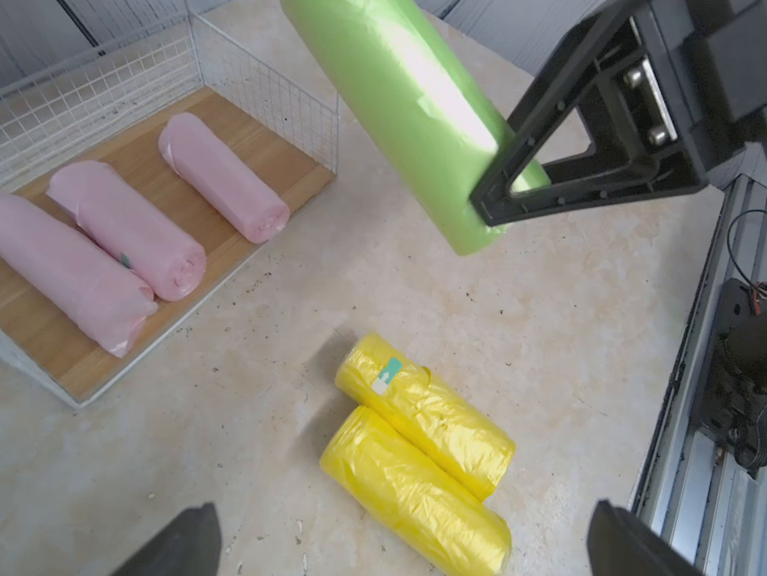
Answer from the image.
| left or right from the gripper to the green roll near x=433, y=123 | right |
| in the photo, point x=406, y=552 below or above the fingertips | below |
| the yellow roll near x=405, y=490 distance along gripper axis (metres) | 0.12 |
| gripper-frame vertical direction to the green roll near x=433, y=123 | up |
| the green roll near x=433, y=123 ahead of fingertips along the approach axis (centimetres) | 12 |
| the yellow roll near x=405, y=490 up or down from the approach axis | down |
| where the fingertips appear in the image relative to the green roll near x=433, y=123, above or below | below |
